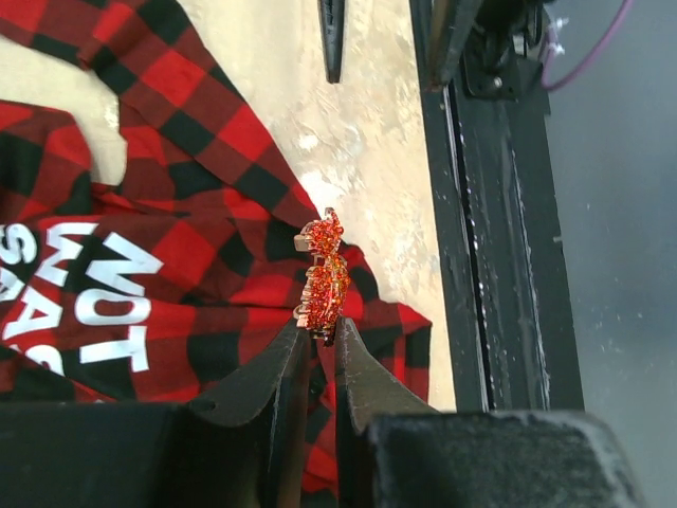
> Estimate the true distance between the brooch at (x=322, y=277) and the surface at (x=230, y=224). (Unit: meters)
0.193
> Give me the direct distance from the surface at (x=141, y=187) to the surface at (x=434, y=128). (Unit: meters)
0.292
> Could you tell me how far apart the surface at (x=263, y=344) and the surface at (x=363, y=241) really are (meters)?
0.135
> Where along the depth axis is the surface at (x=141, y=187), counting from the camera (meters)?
0.316
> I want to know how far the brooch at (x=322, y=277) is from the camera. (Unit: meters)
0.133
